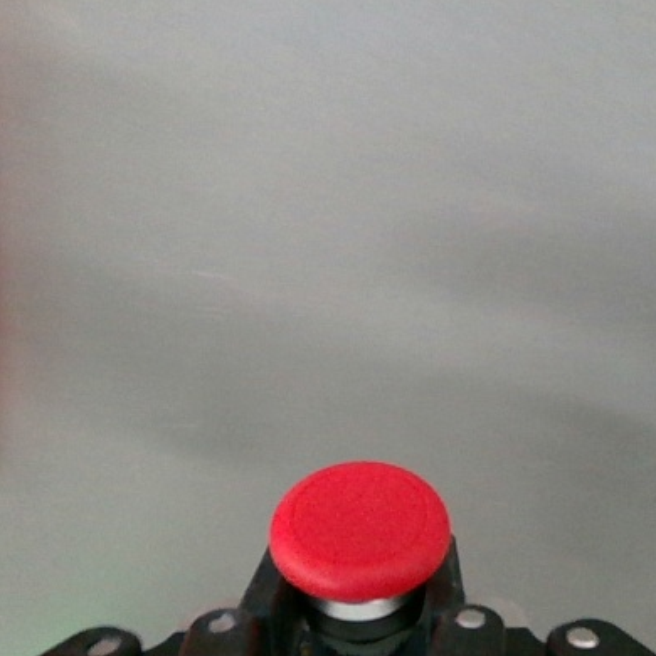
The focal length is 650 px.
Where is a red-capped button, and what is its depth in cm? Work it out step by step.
Location: (360, 532)
Endpoints: (269, 531), (449, 531)
Size in pixels = 449 − 269 = 180 px
True size ≈ 3.8 cm
Depth = focal length × true size / size in pixels = 650 × 3.8 / 180 = 13.7 cm
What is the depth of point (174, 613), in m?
0.40
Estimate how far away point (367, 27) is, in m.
0.24
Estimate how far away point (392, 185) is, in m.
0.27
